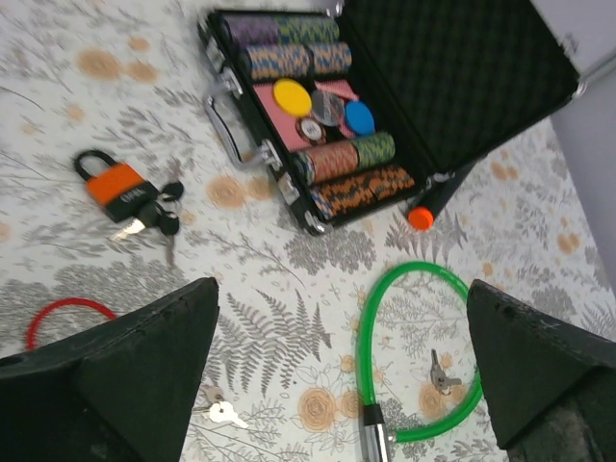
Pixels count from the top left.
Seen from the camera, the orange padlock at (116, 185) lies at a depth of 379 millimeters.
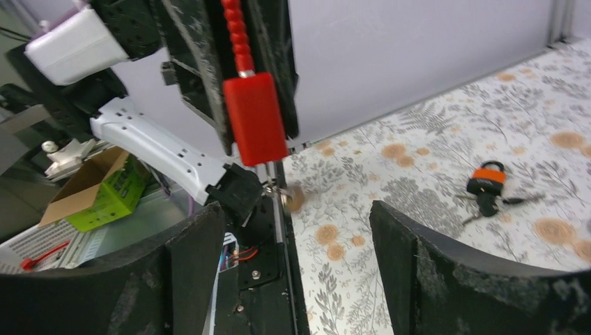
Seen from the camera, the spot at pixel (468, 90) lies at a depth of 647 millimeters.
